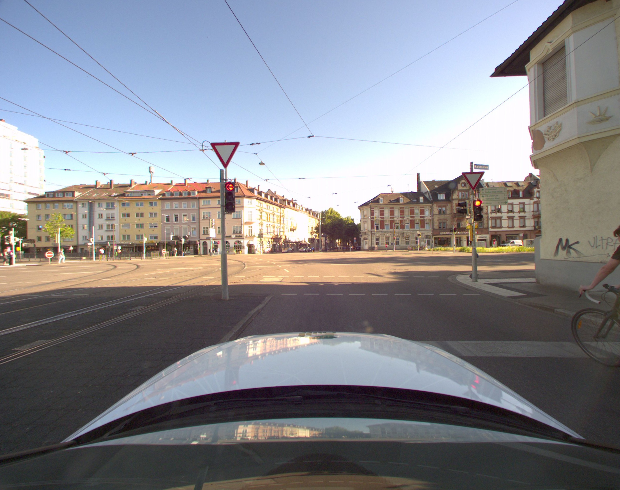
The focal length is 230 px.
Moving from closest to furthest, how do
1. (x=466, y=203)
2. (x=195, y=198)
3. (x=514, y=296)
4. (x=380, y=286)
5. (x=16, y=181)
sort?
(x=514, y=296)
(x=380, y=286)
(x=466, y=203)
(x=195, y=198)
(x=16, y=181)

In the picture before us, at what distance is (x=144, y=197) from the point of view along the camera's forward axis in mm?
57805

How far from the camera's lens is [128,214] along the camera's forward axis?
58423 mm

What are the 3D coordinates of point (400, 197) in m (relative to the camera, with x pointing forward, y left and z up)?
(57.67, -21.46, 11.30)

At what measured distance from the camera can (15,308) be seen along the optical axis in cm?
577

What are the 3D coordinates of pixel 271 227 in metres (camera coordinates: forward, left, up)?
(68.09, 12.60, 4.63)

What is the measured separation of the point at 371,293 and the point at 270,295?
3.08 m

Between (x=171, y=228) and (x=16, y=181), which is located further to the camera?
(x=16, y=181)

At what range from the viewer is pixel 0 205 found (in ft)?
236

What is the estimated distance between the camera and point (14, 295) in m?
7.60

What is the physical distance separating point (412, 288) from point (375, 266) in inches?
283

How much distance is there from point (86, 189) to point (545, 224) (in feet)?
297

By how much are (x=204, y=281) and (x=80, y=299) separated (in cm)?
381

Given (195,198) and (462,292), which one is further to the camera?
(195,198)

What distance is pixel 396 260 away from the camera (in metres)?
19.2

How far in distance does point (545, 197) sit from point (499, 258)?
50.1 ft

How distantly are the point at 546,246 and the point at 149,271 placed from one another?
19083mm

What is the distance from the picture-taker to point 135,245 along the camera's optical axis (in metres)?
57.0

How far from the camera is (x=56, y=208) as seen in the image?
59.0 metres

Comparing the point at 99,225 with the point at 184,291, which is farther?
the point at 99,225

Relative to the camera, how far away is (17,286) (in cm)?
985

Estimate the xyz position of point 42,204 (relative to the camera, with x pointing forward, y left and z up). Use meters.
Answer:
(58.89, 68.88, 9.86)

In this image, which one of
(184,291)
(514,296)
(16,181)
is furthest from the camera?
(16,181)
